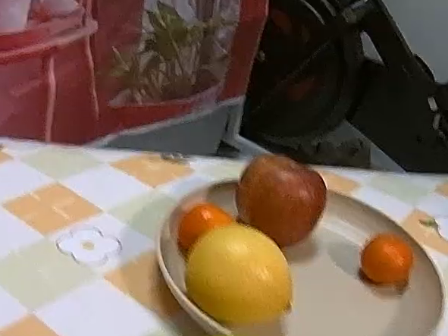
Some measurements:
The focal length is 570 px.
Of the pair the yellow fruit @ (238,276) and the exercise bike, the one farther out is the exercise bike.
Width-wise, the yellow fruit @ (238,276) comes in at 0.058 meters.
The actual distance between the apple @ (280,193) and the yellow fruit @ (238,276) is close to 0.090 meters.
